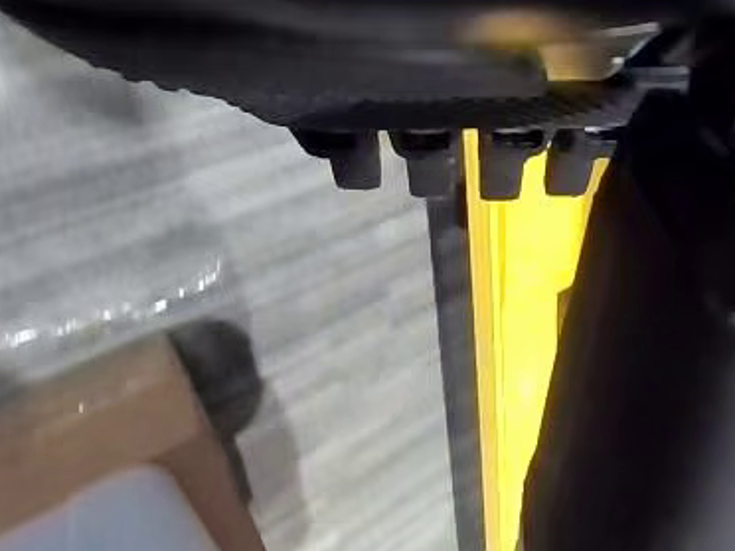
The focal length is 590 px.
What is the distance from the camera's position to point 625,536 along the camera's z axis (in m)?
0.058

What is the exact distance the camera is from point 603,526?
0.061 metres

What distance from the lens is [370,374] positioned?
1.150 metres

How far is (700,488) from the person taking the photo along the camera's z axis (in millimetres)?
51

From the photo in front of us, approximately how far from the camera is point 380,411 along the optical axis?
4.016 ft

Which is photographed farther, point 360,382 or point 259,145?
point 360,382

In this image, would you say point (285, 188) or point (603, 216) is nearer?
point (603, 216)

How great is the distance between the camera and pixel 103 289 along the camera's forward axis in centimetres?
81.6

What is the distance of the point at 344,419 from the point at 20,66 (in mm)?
778

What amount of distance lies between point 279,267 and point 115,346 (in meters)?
0.232

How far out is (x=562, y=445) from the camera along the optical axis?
0.223 ft

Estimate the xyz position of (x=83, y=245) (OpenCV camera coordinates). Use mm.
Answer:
(-333, -37, 777)

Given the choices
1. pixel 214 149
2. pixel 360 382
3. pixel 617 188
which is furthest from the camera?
pixel 360 382

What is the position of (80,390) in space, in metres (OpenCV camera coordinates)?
(-0.330, 0.133, 0.774)

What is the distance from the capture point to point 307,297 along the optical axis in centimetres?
97.6

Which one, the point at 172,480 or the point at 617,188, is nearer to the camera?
the point at 617,188

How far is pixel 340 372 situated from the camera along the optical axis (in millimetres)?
1105

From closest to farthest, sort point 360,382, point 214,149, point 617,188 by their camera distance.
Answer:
point 617,188, point 214,149, point 360,382

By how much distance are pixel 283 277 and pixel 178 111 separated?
292mm

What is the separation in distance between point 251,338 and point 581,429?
92.8cm

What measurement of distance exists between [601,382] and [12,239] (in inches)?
31.34

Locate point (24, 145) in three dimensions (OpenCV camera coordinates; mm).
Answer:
(-359, -140, 695)

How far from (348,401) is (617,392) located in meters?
1.126
